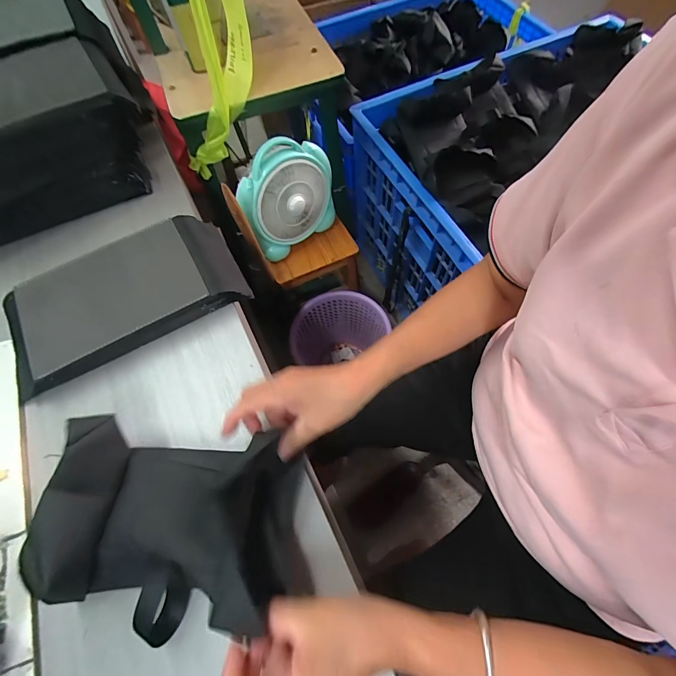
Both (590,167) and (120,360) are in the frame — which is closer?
(590,167)

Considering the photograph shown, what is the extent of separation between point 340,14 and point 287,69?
2.539ft

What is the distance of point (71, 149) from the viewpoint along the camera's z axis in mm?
471

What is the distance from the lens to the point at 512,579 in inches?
19.03

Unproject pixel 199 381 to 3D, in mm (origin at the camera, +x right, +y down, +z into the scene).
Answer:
(-172, 55, 442)

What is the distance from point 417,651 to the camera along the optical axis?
26.2 cm

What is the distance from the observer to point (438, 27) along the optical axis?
1158 mm

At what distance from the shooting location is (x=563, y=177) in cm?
25.1

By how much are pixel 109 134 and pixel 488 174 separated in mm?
671

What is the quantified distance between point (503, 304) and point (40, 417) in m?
0.559

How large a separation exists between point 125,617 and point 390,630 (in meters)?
0.271

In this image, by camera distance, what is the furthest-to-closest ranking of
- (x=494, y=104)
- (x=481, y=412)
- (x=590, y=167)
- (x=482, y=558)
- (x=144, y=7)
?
1. (x=494, y=104)
2. (x=144, y=7)
3. (x=482, y=558)
4. (x=481, y=412)
5. (x=590, y=167)

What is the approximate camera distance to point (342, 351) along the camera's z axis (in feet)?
3.939

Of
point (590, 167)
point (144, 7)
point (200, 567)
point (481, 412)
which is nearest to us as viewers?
point (590, 167)

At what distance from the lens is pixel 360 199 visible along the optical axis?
3.557ft

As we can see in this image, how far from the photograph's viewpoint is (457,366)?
489 mm

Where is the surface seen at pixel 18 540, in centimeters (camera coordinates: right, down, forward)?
(-33.3, 21.1, 37.0)

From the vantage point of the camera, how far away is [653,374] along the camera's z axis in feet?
0.628

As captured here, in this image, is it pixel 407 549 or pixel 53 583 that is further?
pixel 407 549

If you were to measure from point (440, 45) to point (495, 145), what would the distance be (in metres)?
0.695

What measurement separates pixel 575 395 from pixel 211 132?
72.6cm

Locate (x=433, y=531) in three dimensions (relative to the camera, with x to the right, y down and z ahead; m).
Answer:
(0.257, 0.521, 0.961)

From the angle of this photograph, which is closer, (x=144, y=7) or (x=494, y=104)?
(x=144, y=7)
